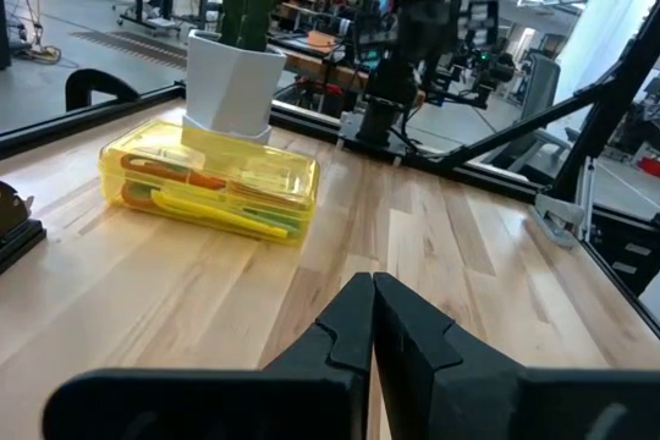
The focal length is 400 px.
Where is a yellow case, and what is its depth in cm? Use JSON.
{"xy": [197, 176], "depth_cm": 37.2}
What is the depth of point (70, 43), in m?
3.82
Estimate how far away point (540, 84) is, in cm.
220.5
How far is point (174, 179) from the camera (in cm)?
36.9
